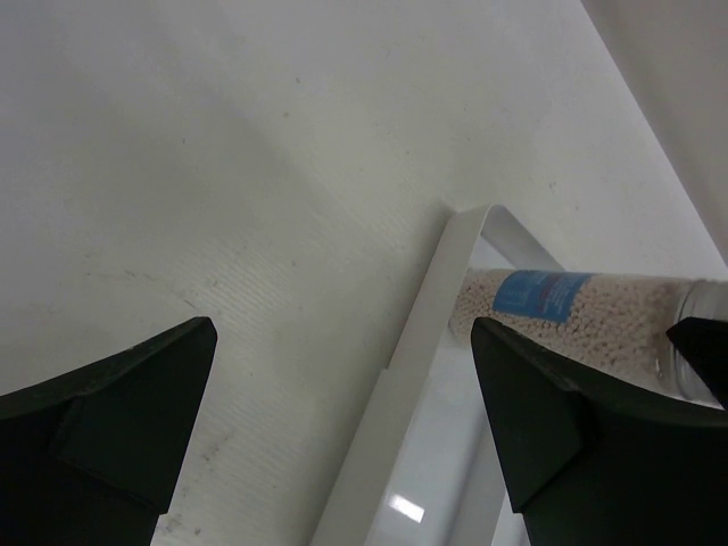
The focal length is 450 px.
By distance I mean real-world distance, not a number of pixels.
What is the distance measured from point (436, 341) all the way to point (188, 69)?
0.651 ft

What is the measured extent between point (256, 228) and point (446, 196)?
0.149m

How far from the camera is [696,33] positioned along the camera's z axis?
0.447m

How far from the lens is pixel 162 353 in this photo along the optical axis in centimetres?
11.3

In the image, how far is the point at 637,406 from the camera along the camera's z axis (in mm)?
73

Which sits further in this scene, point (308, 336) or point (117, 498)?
point (308, 336)

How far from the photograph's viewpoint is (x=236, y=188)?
0.236 metres

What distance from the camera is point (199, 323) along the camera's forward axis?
0.459ft

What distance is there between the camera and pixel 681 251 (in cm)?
54.7

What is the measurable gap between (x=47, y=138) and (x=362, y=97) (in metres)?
0.178

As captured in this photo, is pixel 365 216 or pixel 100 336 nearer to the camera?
pixel 100 336

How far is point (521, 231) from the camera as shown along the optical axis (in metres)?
0.318

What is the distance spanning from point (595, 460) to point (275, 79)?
0.809ft

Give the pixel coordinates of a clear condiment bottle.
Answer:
(569,313)

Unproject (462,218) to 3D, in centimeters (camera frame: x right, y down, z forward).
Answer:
(7.4, -4.2, 30.8)

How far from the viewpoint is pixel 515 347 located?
113 mm

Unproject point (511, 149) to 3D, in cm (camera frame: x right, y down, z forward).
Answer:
(13.0, -10.9, 36.9)

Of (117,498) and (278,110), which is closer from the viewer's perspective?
(117,498)
